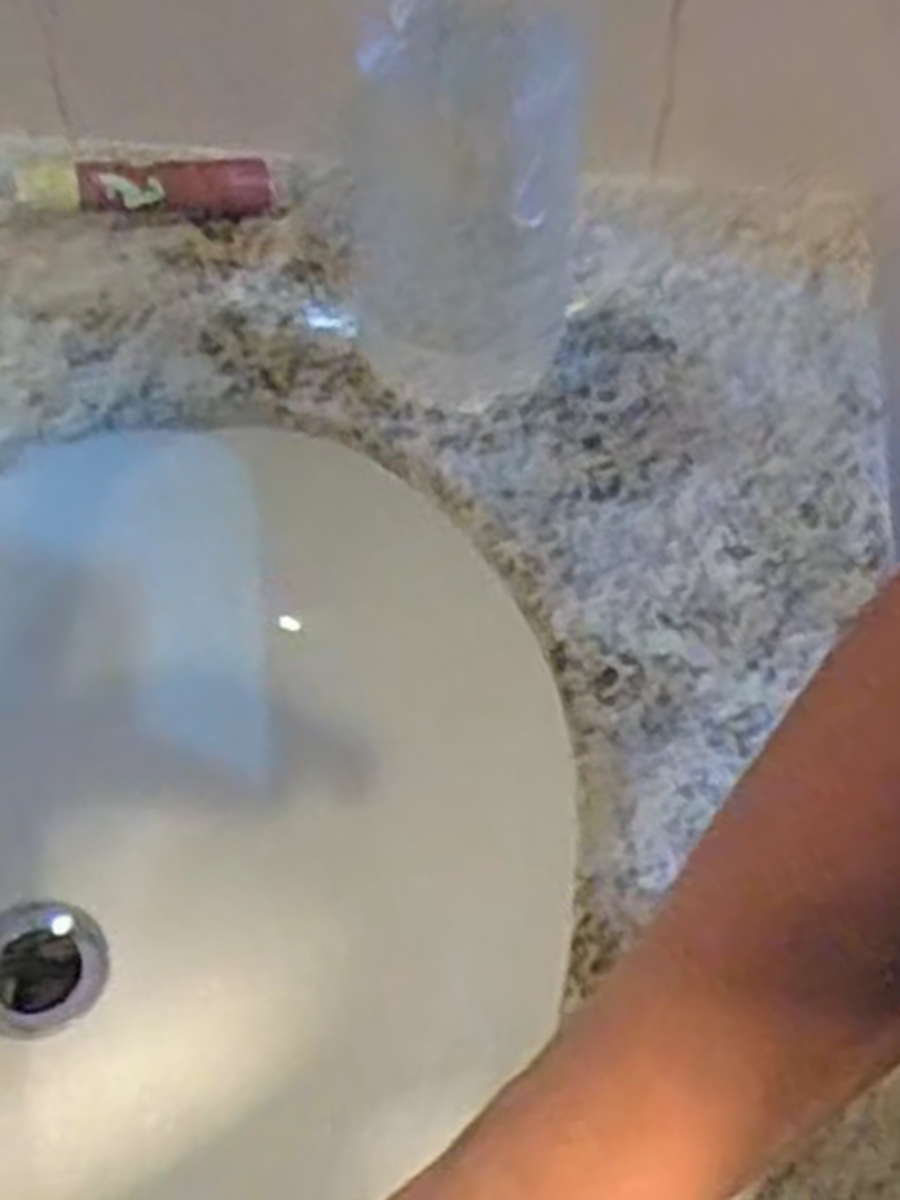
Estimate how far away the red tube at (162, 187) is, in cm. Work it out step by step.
Edges: (11, 187), (276, 187)
Physical size: about 12.4 cm
Size in pixels = 276 - 11 = 265 px
Focal length: about 1530 px
Depth = focal length * physical size / size in pixels = 1530 * 12.4 / 265 = 71.6 cm
